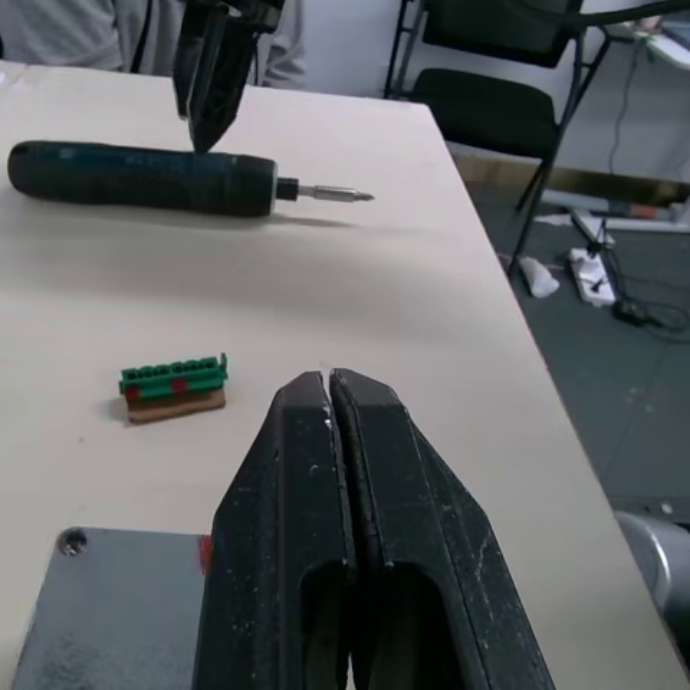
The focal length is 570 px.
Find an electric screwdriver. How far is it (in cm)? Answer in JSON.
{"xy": [58, 171], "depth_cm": 35.2}
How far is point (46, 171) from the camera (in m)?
0.35
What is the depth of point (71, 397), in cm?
25.5
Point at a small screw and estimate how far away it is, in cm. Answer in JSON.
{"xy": [74, 542], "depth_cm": 15.2}
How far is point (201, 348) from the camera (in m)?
0.28
